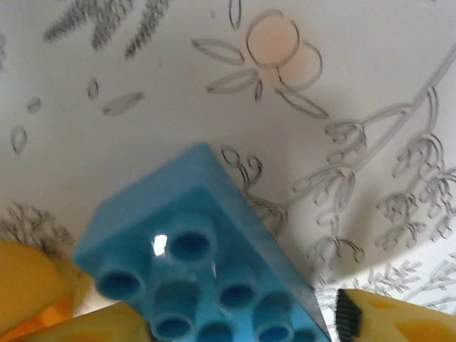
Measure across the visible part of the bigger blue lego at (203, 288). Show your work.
Real size: about 3.6 cm
Opposite edges: (151, 327), (273, 238)
Size in pixels = sqrt((273 - 151)^2 + (327 - 238)^2) = 151 px
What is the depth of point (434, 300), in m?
0.111
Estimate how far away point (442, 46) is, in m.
0.068
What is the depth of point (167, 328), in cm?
6.8
